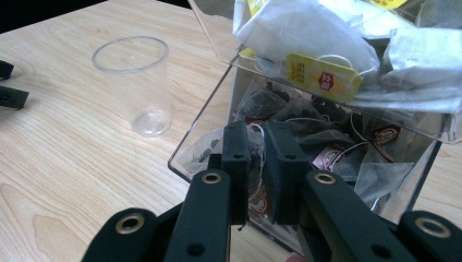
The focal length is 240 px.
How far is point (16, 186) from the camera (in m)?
0.23
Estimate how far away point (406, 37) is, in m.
0.08
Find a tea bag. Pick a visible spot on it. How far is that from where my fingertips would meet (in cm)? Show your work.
Where the fingertips would meet: pixel (249, 149), depth ≈ 11.2 cm
Tea bag: pixel (294, 26), depth ≈ 8.8 cm
Ahead = object depth - fingertip depth = 8.8 - 11.2 = -2.4 cm
Right of the fingertips ≈ 1.5 cm
Down from the fingertips ≈ -4.8 cm
Total distance = √(ahead² + right² + down²) = √((-2.4)² + 1.5² + (-4.8)²) = 5.6 cm
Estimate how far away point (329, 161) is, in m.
0.15
